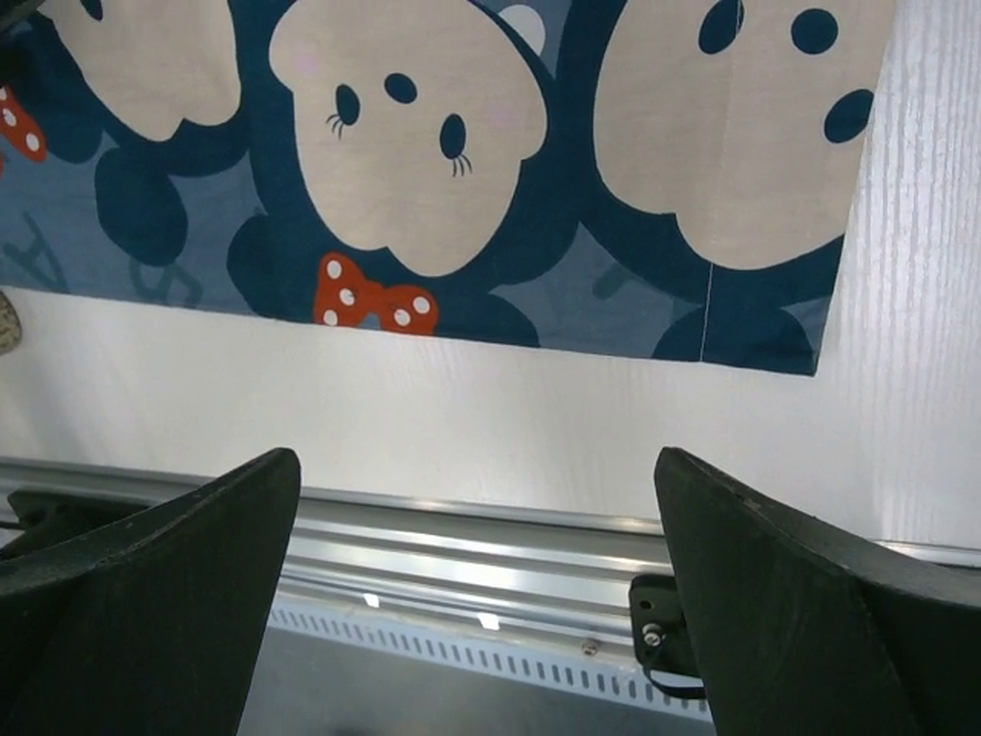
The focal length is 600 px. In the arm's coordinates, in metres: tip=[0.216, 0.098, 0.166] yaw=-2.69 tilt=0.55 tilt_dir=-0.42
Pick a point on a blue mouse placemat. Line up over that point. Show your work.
Blue mouse placemat: at (610, 177)
Where the gripper would land: (599, 281)
Gap right in the image ≈ 0.001 m
Gap up in the image ≈ 0.047 m
Image right, in the arm's axes = (cos(yaw), sin(yaw)) = (cos(-2.69), sin(-2.69)) = (-0.900, -0.436)
Image up, in the arm's axes = (-sin(yaw), cos(yaw)) = (0.436, -0.900)
Move = gap right × image right + gap up × image up = 0.001 × (-0.900, -0.436) + 0.047 × (0.436, -0.900) = (0.020, -0.043) m
Target = tip + move = (0.216, 0.098) + (0.020, -0.043) = (0.236, 0.055) m
Distance to move = √(0.020² + (-0.043)²) = 0.047 m
Already lined up (within 0.02 m)? 0.047 ≥ 0.02, so no
